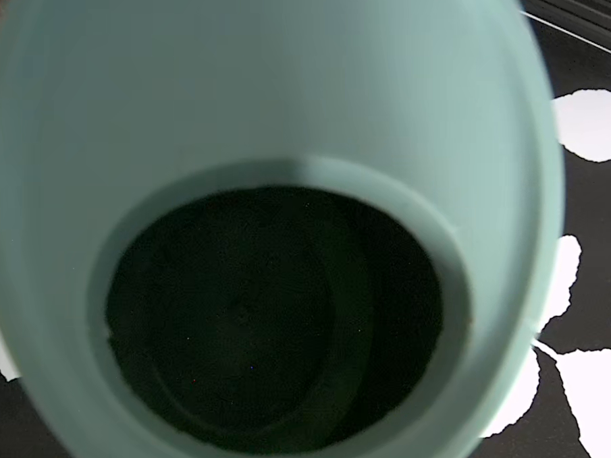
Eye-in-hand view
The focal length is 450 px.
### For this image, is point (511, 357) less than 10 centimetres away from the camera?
yes

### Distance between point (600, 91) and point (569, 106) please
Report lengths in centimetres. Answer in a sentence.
It's about 3.6 centimetres.

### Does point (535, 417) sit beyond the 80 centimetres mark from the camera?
no

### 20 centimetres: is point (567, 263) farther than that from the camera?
yes

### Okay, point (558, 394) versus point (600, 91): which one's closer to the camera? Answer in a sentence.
I'd say point (558, 394).

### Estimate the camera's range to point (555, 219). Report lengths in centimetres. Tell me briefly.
Maybe 6.6 centimetres.

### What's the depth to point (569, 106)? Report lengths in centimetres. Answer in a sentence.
I'd say 49.1 centimetres.

